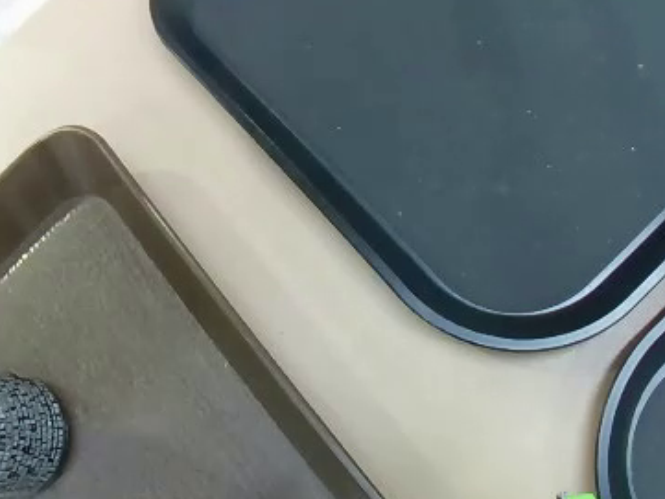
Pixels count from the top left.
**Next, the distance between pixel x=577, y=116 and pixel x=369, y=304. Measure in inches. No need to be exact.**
approximately 4 inches

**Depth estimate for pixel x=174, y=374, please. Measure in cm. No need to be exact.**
approximately 25 centimetres

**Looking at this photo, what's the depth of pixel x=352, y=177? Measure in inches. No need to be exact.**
approximately 10 inches

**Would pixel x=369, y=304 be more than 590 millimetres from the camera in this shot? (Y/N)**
N

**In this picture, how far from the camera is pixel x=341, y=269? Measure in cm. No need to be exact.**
approximately 25 centimetres

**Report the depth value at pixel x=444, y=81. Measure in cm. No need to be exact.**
approximately 26 centimetres

